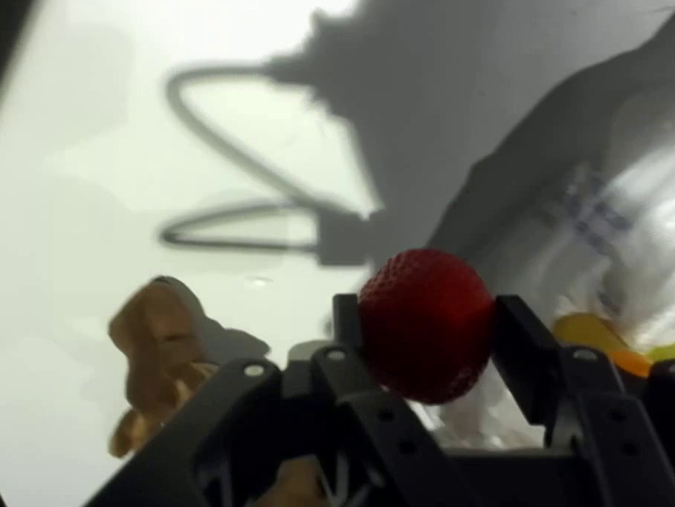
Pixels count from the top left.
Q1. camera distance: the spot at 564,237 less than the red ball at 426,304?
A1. no

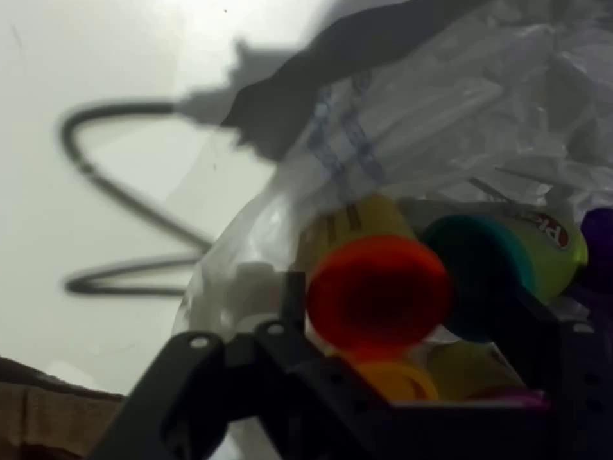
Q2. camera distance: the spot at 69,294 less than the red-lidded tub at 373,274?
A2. no

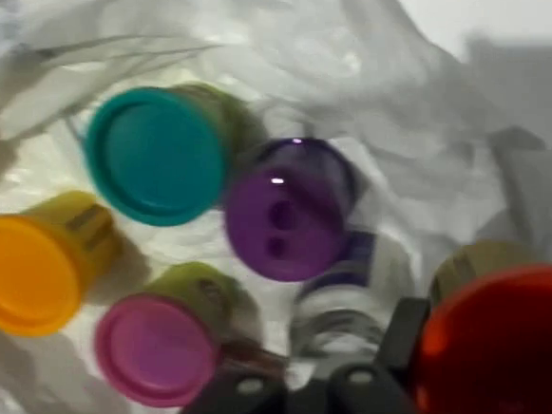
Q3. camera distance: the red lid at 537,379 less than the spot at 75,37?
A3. yes

